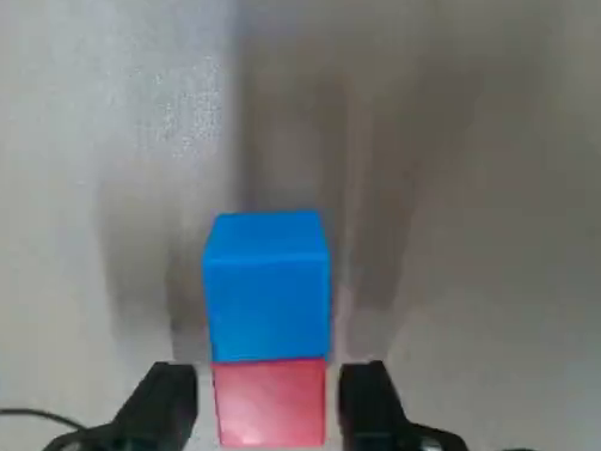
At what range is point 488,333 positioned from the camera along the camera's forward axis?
176 millimetres

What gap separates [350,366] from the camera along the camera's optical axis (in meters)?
0.136

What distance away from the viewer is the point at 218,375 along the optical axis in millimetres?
131

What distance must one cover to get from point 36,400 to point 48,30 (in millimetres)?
136

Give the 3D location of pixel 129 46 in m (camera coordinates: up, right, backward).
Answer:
(0.052, -0.050, -0.135)

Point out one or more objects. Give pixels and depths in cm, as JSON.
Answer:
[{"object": "red magnetic block", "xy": [269, 401], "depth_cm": 13.5}, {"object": "blue magnetic block", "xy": [267, 285], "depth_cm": 12.2}]

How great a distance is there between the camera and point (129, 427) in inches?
4.15

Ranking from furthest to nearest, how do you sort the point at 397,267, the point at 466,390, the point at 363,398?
the point at 466,390 → the point at 397,267 → the point at 363,398

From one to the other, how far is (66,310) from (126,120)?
7.4 cm

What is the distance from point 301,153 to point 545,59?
8.0 cm

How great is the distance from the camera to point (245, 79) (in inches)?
5.49

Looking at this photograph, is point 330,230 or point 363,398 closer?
point 363,398

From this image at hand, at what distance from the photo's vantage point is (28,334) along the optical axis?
168 mm

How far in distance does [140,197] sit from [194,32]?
5.4 cm

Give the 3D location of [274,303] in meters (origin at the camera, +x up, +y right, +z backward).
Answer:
(-0.021, -0.007, -0.124)

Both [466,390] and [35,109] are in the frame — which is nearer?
[35,109]

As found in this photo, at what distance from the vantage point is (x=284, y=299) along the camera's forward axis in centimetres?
12.4

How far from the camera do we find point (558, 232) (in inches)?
6.39
